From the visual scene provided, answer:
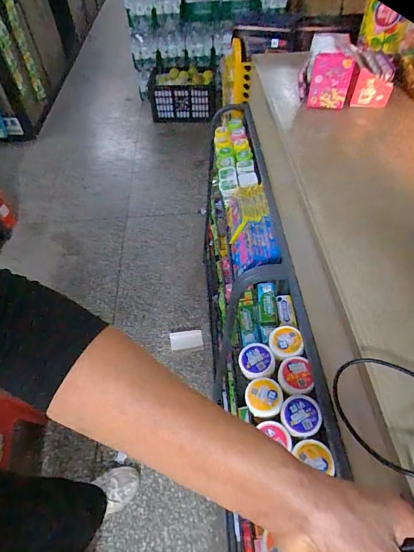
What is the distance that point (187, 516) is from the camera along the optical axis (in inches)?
40.13

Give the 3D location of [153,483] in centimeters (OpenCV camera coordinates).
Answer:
(-16.6, 64.2, 108.0)

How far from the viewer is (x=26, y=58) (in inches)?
83.24

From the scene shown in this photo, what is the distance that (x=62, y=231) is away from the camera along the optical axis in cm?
184.0

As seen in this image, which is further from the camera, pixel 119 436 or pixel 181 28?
pixel 181 28

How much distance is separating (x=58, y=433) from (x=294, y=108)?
1.19 m

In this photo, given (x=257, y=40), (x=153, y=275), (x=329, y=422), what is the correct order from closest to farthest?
1. (x=329, y=422)
2. (x=257, y=40)
3. (x=153, y=275)

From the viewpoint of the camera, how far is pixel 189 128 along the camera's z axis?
2083 millimetres

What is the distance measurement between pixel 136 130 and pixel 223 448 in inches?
89.00

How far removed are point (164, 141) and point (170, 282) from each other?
101.8 cm

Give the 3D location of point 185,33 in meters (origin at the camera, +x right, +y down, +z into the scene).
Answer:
(-0.134, -1.497, 2.158)

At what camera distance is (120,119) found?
2.29 metres

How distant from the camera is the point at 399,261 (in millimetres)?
531

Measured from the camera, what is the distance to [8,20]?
2011 millimetres

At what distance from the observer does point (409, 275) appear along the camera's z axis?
1.717ft

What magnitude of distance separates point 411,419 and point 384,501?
12.0cm

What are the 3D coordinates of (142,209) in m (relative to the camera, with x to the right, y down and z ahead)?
(-0.338, -0.348, 1.827)

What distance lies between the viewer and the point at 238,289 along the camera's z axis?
652mm

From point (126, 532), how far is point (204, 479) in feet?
3.29

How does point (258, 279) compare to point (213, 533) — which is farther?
point (213, 533)

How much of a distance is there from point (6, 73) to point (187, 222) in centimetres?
145.6

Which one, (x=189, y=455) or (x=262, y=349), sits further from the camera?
(x=262, y=349)

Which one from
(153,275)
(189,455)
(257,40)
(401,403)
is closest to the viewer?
(189,455)
